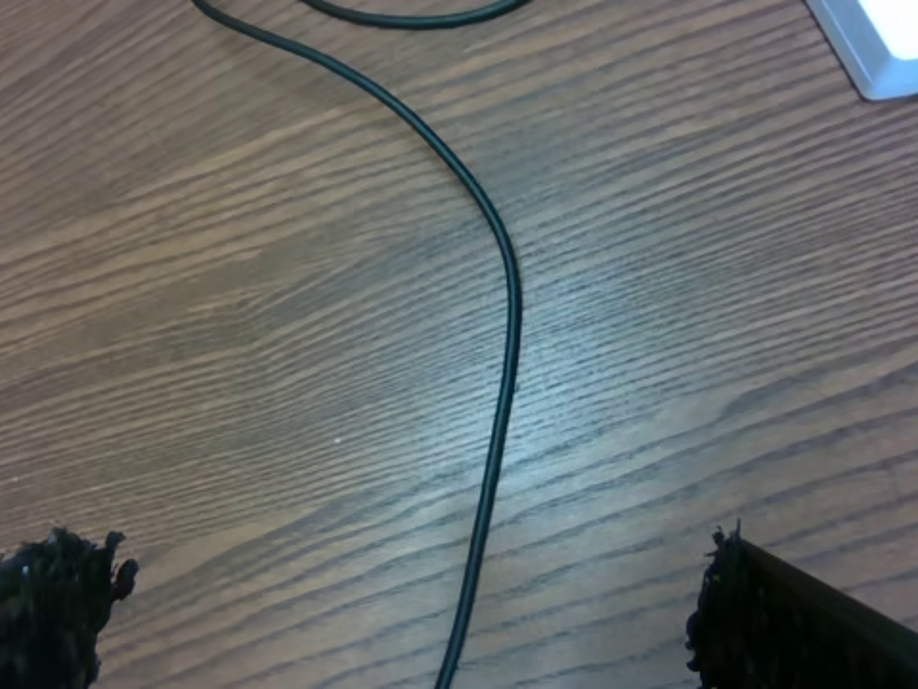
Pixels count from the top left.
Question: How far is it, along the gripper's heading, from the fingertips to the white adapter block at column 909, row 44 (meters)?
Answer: 0.137 m in the pointing direction.

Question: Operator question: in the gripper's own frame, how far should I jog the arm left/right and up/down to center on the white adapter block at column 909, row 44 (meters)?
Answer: It's 0.151 m to the right and 0.076 m up.

